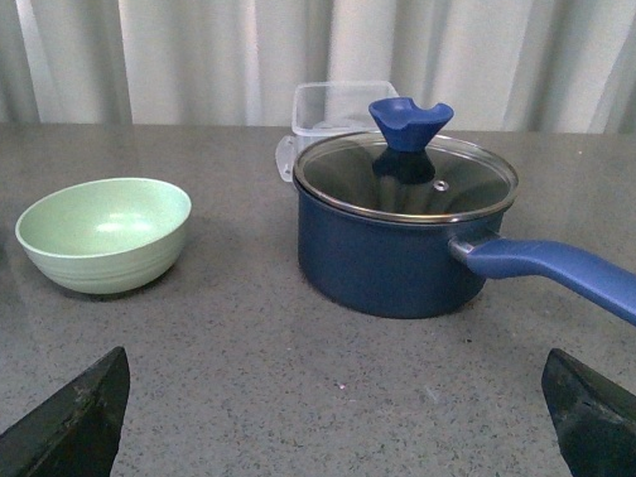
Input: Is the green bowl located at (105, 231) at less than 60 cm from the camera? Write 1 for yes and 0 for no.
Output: 1
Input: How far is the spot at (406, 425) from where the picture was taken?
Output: Somewhere near 29.1 cm.
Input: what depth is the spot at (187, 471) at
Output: Approximately 25.8 cm.
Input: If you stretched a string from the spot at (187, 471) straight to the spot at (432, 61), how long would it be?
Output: approx 66.2 cm
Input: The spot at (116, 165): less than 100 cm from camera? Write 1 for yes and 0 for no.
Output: 1
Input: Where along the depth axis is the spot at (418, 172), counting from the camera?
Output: Around 38.1 cm.
